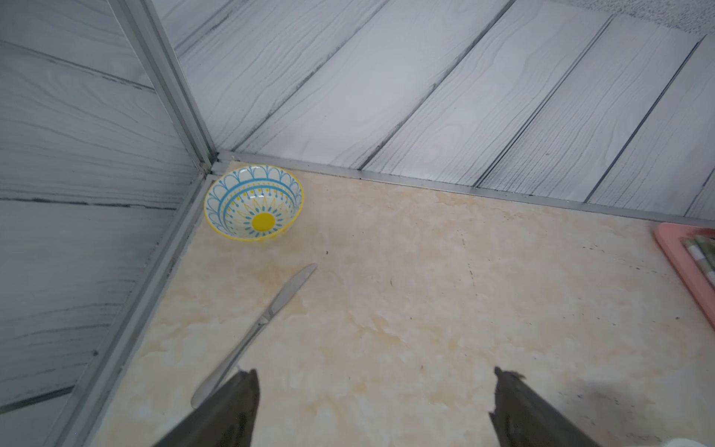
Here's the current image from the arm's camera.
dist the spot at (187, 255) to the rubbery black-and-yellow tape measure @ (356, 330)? I can't tell, because I don't see any rubbery black-and-yellow tape measure.
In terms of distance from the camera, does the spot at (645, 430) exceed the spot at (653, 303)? no
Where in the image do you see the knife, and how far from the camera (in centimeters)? (280, 301), 30.9 cm
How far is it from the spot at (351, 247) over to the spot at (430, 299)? 12.8 cm
